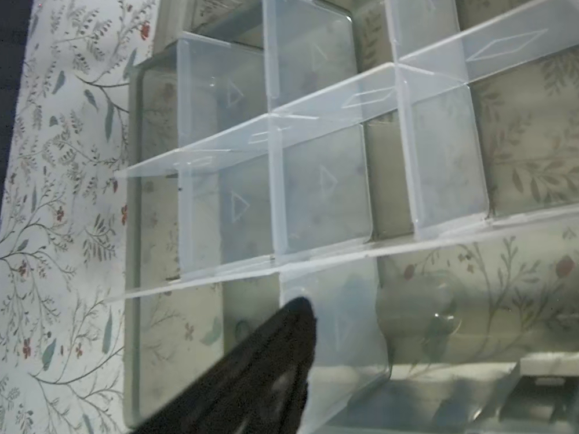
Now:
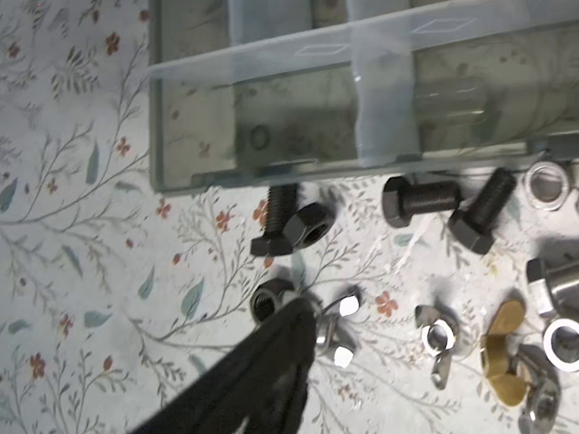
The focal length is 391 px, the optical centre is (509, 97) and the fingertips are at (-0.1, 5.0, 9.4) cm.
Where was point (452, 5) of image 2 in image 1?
[360, 247]
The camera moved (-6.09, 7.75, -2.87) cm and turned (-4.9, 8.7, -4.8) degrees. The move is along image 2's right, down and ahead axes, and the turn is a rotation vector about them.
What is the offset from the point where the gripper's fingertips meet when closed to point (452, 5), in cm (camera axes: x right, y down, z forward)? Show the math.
Same point in image 1: (360, 247)
Lens distortion: small
Corrected for the turn = (360, 247) rotated by (4.9, -8.7, 4.8) degrees = (281, 203)
Shift in y = 203 - 5 = 198 px
Pixels from centre = 203 - 97 = 106 px
Depth = (focal length * move down - pixels from centre * move ahead) / shift = (391 * 7.75 - 106 * (-2.87)) / 198 = (3030.25 - (-304.22)) / 198 = 3334.47 / 198 = 16.8 cm
Right of the camera: about -2.5 cm
Down from the camera: about -3.7 cm
Offset = (right, down, depth) - fingertips = (-2.5, -3.7, 16.8) - (-0.1, 5.0, 9.4) = (-2.4, -8.7, 7.4) cm
Between the fingers? no
